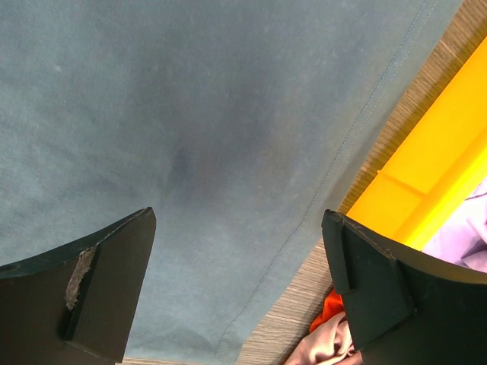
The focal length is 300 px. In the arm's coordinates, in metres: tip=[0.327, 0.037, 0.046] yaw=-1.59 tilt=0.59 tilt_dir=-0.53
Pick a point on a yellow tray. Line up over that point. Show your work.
Yellow tray: at (438, 165)
Spot straight below the gripper: (223, 193)
Error right in the image ≈ 0.111 m
Error up in the image ≈ 0.021 m
Image right, in the arm's axes = (cos(yaw), sin(yaw)) = (cos(-1.59), sin(-1.59)) = (-0.019, -1.000)
Image up, in the arm's axes = (-sin(yaw), cos(yaw)) = (1.000, -0.019)
Move = error right × image right + error up × image up = 0.111 × (-0.019, -1.000) + 0.021 × (1.000, -0.019) = (0.019, -0.111) m
New position = tip + move = (0.327, 0.037) + (0.019, -0.111) = (0.346, -0.074) m
Length of the move = √(0.019² + (-0.111)²) = 0.113 m
Lined up before moving (within 0.02 m)? 0.113 ≥ 0.02, so no
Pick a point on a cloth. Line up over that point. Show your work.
Cloth: at (329, 346)
Spot straight below the gripper: (223, 193)
Error right in the image ≈ 0.073 m
Error up in the image ≈ -0.126 m
Image right, in the arm's axes = (cos(yaw), sin(yaw)) = (cos(-1.59), sin(-1.59)) = (-0.019, -1.000)
Image up, in the arm's axes = (-sin(yaw), cos(yaw)) = (1.000, -0.019)
Move = error right × image right + error up × image up = 0.073 × (-0.019, -1.000) + (-0.126) × (1.000, -0.019) = (-0.127, -0.071) m
New position = tip + move = (0.327, 0.037) + (-0.127, -0.071) = (0.200, -0.034) m
Length of the move = √((-0.127)² + (-0.071)²) = 0.145 m
Lined up before moving (within 0.02 m)? 0.145 ≥ 0.02, so no
